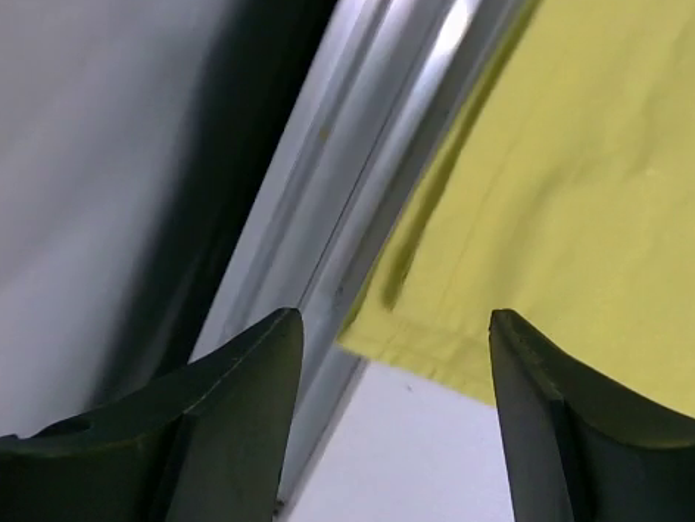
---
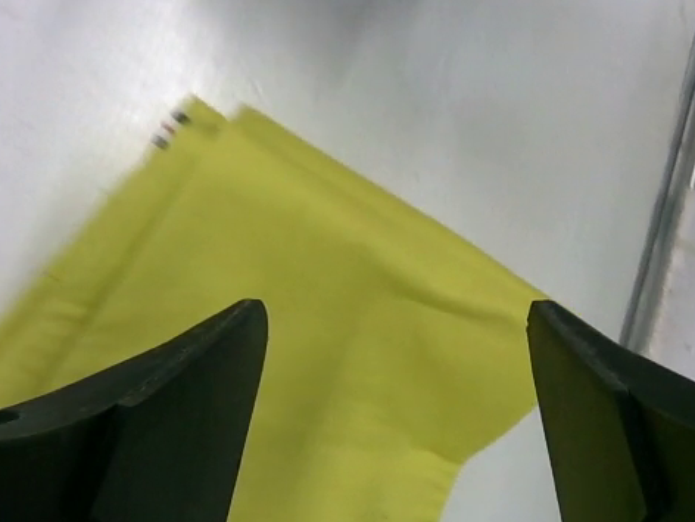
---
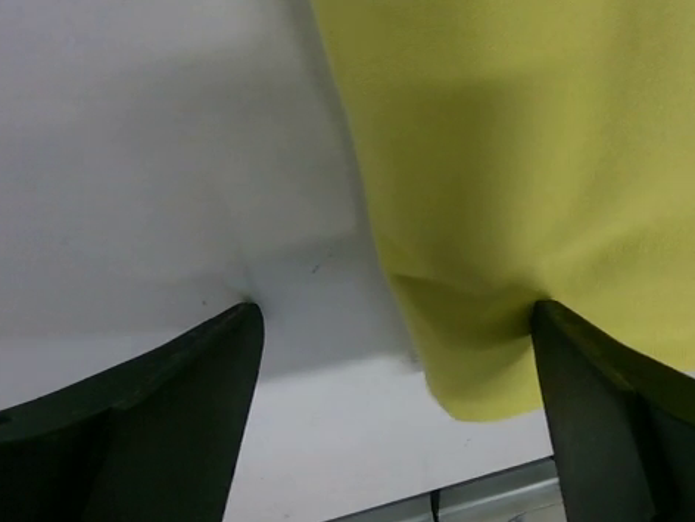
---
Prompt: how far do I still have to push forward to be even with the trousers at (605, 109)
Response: That'd be 0.5in.

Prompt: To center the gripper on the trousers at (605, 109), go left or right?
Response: Right.

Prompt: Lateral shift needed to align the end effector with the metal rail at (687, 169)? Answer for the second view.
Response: Approximately 8.6in to the right.

